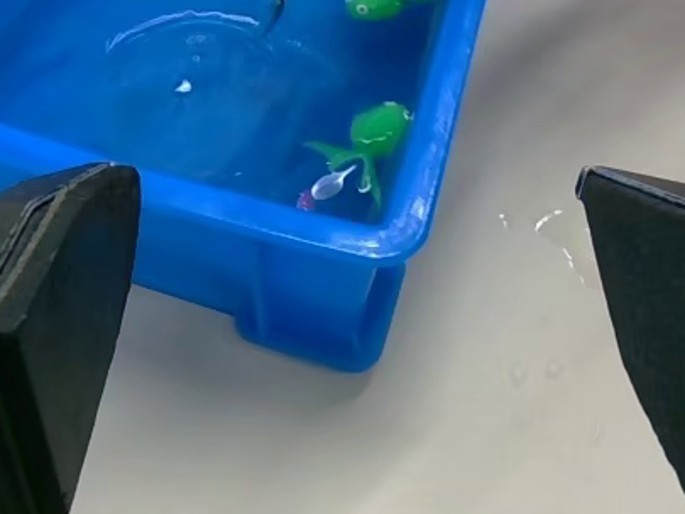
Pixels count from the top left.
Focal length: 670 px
(1) Along the viewing direction, how far away is the spot at x=107, y=278? Report lengths in inches.
Solution: 3.2
(2) Can you tell how far the spot at x=438, y=384 is from the camera? Report lengths in inches.
Solution: 8.5
(3) Please tell me the depth of the spot at x=93, y=185 as seen from the camera. Report lengths in inches.
Solution: 3.1
